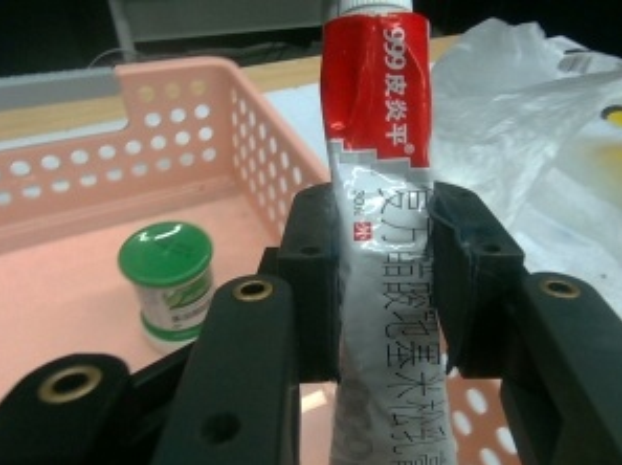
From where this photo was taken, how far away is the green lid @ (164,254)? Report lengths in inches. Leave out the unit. 7.8
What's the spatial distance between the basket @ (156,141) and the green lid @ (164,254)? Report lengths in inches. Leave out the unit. 4.6
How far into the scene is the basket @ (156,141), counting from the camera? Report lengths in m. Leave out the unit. 0.283
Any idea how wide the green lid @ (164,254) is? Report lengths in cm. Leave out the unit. 3.8
